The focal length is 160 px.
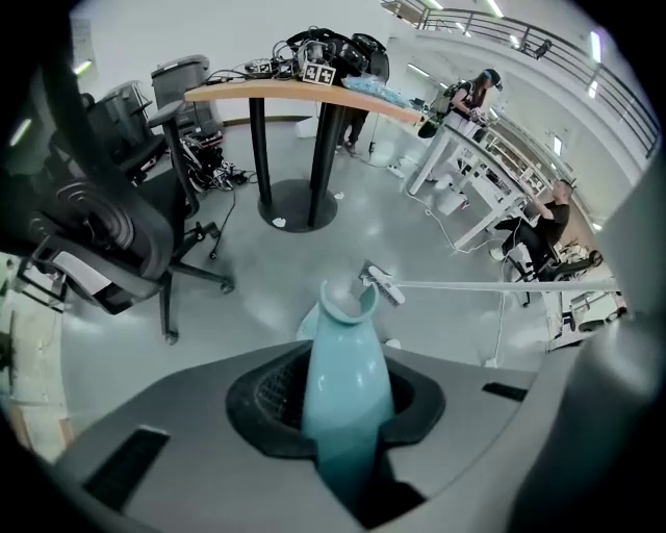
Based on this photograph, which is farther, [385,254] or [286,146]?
[286,146]

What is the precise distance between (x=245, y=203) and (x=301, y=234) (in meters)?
0.524

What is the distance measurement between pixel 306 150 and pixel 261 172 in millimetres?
1057

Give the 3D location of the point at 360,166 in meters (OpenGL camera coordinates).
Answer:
(0.329, 1.142, -1.632)

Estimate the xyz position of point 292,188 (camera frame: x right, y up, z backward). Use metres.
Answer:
(-0.323, 0.626, -1.207)

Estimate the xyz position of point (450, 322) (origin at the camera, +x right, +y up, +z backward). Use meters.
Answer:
(0.822, -0.402, -0.912)

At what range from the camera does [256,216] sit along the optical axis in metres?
1.016

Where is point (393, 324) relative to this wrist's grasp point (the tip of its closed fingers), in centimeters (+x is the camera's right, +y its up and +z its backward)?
(34.9, -29.2, -73.3)

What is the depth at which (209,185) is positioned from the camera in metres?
1.018

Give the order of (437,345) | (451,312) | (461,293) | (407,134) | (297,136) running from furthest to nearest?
(407,134) > (297,136) > (461,293) > (451,312) > (437,345)

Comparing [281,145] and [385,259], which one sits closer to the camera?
[385,259]

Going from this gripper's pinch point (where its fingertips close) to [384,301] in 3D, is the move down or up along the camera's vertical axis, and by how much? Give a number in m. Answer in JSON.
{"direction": "down", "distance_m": 0.167}

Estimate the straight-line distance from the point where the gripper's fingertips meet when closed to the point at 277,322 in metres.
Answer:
0.727

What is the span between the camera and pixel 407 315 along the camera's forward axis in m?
0.882

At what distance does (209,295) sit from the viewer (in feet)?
2.357

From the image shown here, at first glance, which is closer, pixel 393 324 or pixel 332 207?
pixel 393 324

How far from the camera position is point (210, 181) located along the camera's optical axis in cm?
99.6

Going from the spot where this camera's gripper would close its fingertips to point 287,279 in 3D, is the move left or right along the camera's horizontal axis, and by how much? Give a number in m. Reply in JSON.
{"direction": "left", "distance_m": 0.254}

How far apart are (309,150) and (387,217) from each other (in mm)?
1245

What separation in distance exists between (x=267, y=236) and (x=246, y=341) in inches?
24.65

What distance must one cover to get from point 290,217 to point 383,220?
73.3cm

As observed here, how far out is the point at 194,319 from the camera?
643 mm

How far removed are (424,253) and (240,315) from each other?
4.344ft

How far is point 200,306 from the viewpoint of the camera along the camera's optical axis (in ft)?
2.230

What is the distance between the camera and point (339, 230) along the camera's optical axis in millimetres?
1087

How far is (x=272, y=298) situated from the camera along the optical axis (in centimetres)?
78.8

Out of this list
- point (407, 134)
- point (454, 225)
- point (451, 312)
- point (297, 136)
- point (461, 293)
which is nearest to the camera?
point (451, 312)
